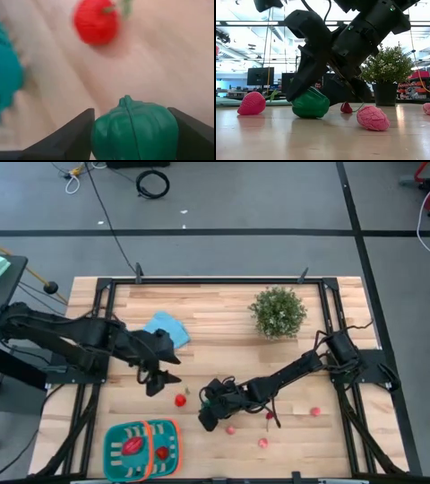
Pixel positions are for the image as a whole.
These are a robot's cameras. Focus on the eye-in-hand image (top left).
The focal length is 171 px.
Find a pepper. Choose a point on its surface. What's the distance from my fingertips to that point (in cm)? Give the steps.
Where the fingertips would meet: at (132, 113), depth ≈ 10.9 cm
Pepper: at (134, 137), depth ≈ 7.3 cm
Ahead = object depth − fingertip depth = 7.3 − 10.9 = -3.6 cm
Right of the fingertips ≈ -0.3 cm
Down from the fingertips ≈ 0.5 cm
Distance = √(ahead² + right² + down²) = √((-3.6)² + (-0.3)² + 0.5²) = 3.6 cm
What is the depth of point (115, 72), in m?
0.142
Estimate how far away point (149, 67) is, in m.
0.129
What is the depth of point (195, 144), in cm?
7.2
